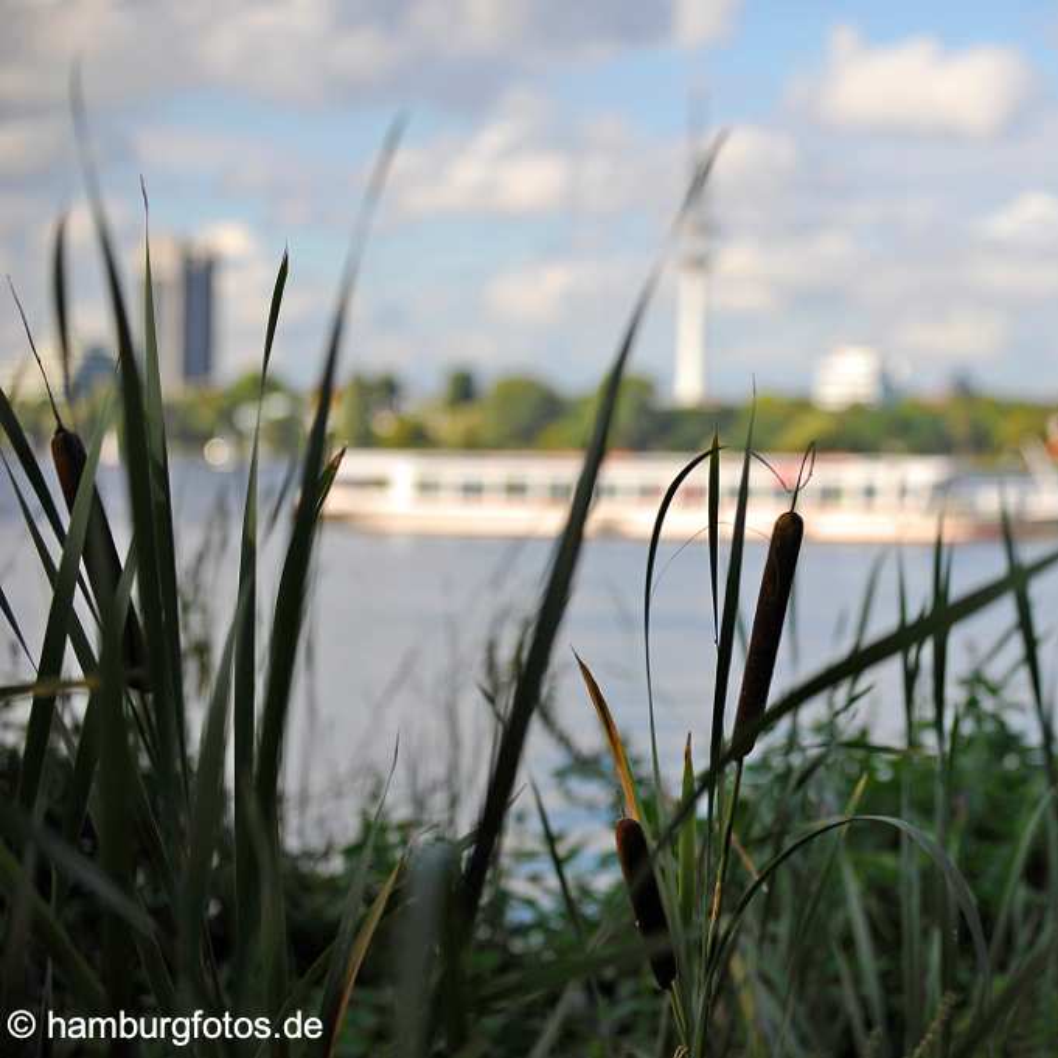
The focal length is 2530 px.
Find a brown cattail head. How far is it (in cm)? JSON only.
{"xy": [769, 625], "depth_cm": 193.6}
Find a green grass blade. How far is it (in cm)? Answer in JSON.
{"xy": [555, 598], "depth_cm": 158.0}
